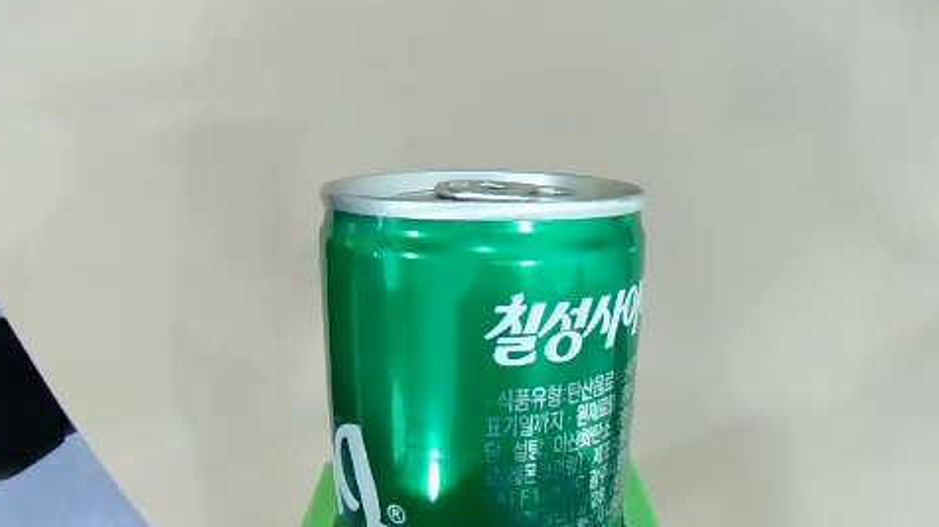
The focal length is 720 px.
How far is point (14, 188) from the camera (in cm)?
34.7
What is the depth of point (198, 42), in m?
0.322
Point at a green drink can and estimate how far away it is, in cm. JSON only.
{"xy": [484, 291], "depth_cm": 9.3}
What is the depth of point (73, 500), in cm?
149.3
